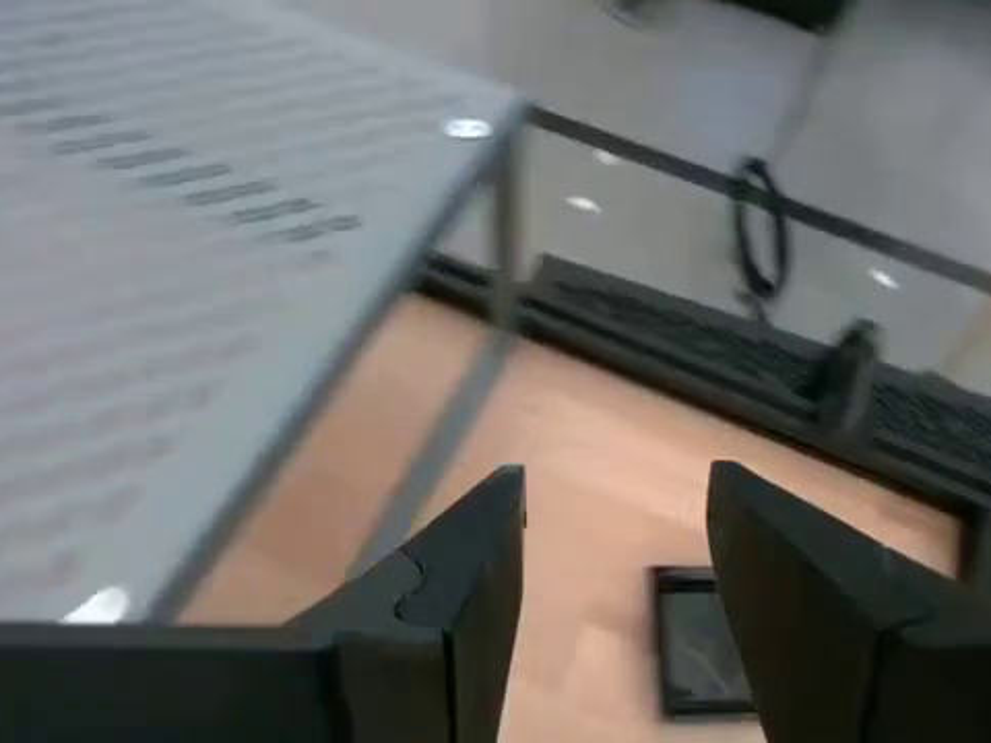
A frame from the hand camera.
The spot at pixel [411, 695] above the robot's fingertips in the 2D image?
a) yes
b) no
b
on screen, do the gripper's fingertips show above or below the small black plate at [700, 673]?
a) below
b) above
b
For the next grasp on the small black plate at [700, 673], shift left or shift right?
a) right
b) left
a
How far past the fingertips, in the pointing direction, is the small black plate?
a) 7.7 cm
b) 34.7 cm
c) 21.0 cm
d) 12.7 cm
d
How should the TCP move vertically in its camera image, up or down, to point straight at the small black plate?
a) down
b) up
a
